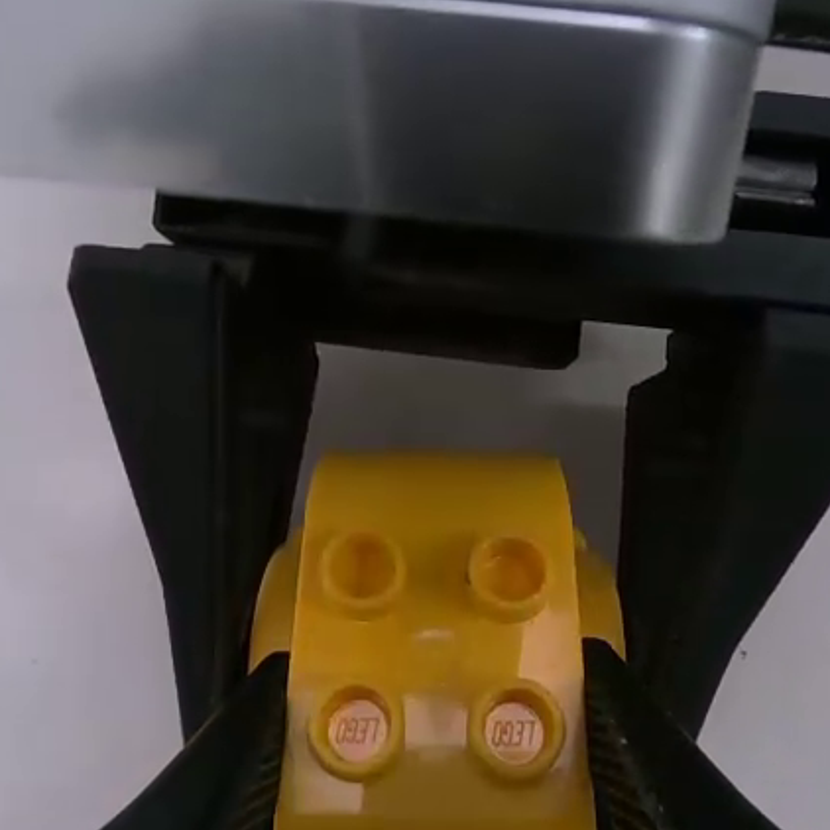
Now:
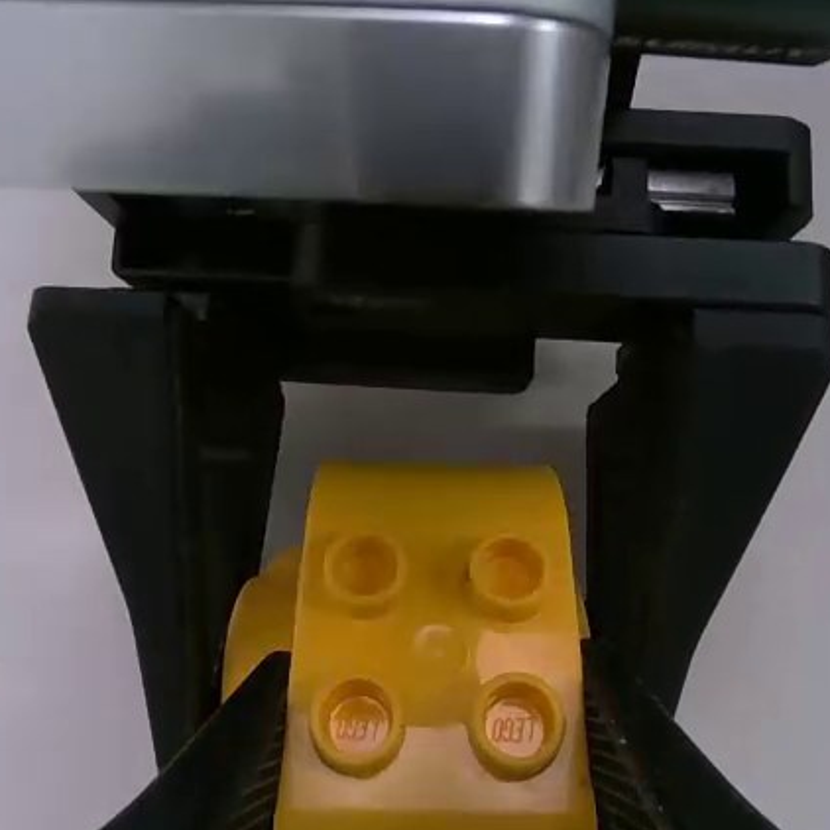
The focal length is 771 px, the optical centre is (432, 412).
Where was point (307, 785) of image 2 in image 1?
moved
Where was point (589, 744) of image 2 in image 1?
on the gripper
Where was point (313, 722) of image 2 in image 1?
moved
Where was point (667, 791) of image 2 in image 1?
on the gripper
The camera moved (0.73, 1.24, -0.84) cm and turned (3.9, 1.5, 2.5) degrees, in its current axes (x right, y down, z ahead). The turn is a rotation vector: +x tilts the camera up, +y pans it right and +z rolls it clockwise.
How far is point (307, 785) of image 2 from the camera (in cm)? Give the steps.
Match in image 1: it moved, so can't triangulate
Depth by eye ≈ 7.8 cm
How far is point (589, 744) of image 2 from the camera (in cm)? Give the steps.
Match in image 1: it moves with the camera, so can't triangulate
Depth by eye ≈ 7.7 cm
